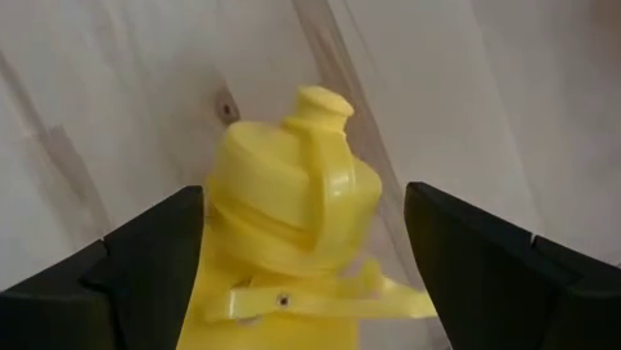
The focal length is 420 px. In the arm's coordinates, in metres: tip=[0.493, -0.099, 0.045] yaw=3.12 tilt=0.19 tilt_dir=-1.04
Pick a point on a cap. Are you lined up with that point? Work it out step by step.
Cap: at (302, 201)
Spot straight below the gripper: (315, 208)
Gap right in the image ≈ -0.003 m
Gap up in the image ≈ 0.005 m
Image right, in the arm's axes = (cos(yaw), sin(yaw)) = (cos(3.12), sin(3.12)) = (-1.000, 0.022)
Image up, in the arm's axes = (-sin(yaw), cos(yaw)) = (-0.022, -1.000)
Move = gap right · image right + gap up · image up = -0.003 · (-1.000, 0.022) + 0.005 · (-0.022, -1.000) = (0.003, -0.005) m
Goal = tip + move = (0.493, -0.099) + (0.003, -0.005) = (0.496, -0.104) m
Length of the move = √(0.003² + (-0.005)²) = 0.006 m
Lined up (within 0.02 m)? 0.006 < 0.02, so yes
